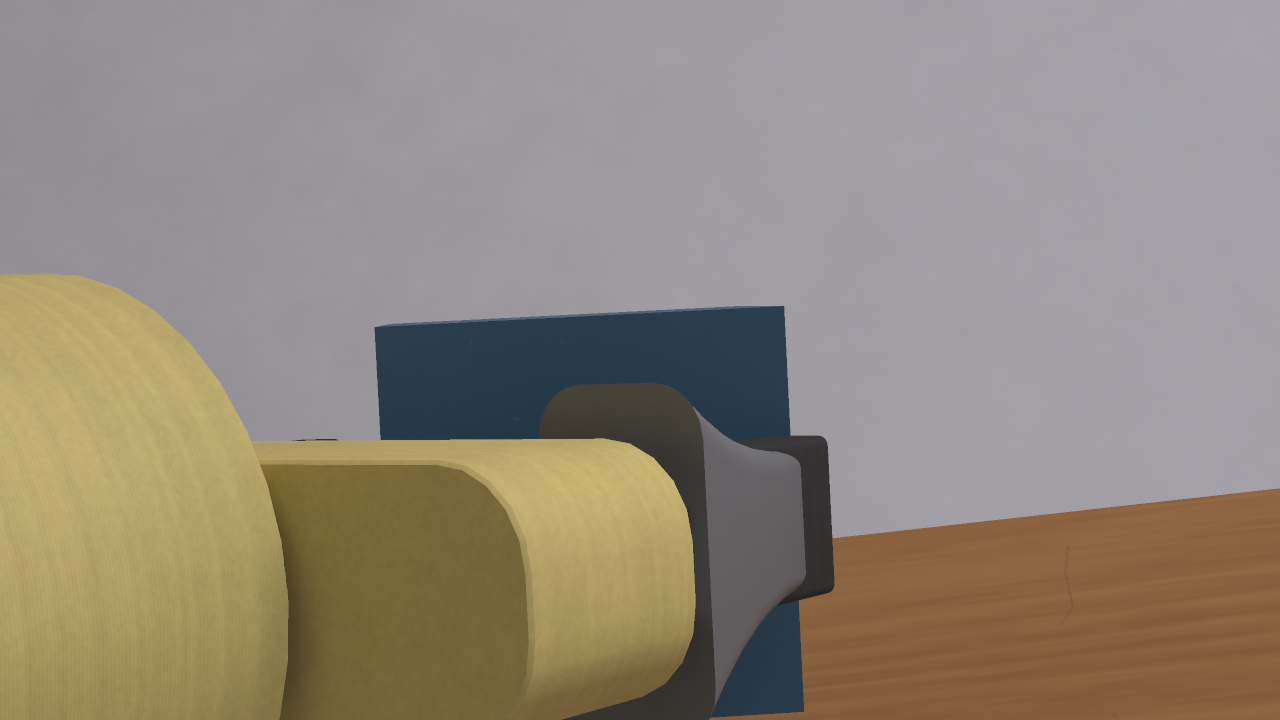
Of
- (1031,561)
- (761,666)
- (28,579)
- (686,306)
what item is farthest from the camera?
(686,306)

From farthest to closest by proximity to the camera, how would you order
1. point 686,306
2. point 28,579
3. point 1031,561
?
1. point 686,306
2. point 1031,561
3. point 28,579

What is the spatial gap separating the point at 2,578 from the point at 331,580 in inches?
1.53

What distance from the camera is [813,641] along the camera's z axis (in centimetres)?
46.4

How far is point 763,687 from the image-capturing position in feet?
1.028

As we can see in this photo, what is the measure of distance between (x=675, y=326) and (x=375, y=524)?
0.083 metres

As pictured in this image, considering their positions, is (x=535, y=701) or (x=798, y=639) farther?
(x=798, y=639)

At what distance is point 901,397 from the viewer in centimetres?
123.1

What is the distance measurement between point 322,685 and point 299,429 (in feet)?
3.253

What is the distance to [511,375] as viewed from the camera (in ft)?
1.017

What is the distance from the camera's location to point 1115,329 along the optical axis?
1.249 m

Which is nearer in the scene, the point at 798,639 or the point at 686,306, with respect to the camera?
the point at 798,639

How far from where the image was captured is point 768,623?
313mm

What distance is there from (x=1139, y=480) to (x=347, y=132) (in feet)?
1.543

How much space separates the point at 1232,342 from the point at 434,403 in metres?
0.997

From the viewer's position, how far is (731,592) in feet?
0.863

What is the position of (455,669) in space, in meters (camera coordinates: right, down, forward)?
(-0.018, 0.031, 0.232)

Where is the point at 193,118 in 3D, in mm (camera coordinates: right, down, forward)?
(-249, -135, 1308)

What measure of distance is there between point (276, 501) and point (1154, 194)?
1094 mm

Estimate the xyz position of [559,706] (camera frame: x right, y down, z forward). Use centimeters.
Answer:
(-0.8, 3.5, 23.5)

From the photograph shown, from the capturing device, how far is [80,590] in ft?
0.720

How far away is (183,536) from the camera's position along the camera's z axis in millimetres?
231
